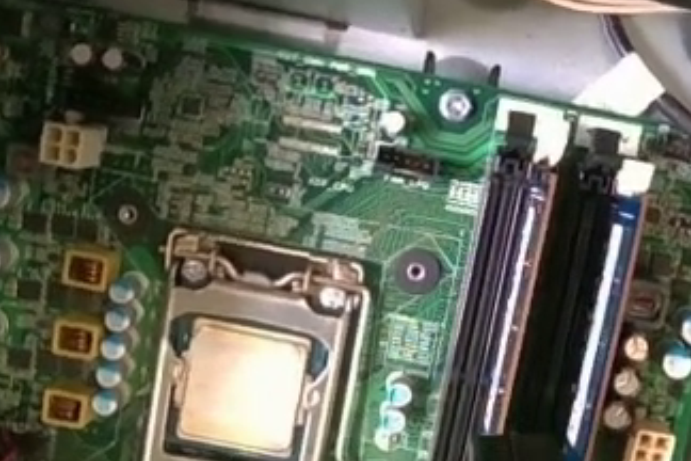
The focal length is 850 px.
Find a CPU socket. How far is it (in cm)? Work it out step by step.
Pixel: (265, 321)
Edge pixels: (160, 354), (351, 387)
Span in the image = sqrt((351 - 160)^2 + (387 - 354)^2) = 194 px
Physical span ≈ 5.0 cm
Distance from the camera = focal length * physical span / span in the image = 850 * 5.0 / 194 = 21.9 cm
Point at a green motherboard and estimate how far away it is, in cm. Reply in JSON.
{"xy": [39, 171], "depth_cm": 21.3}
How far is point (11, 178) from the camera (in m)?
0.212
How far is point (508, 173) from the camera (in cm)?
20.5
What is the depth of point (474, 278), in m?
0.213
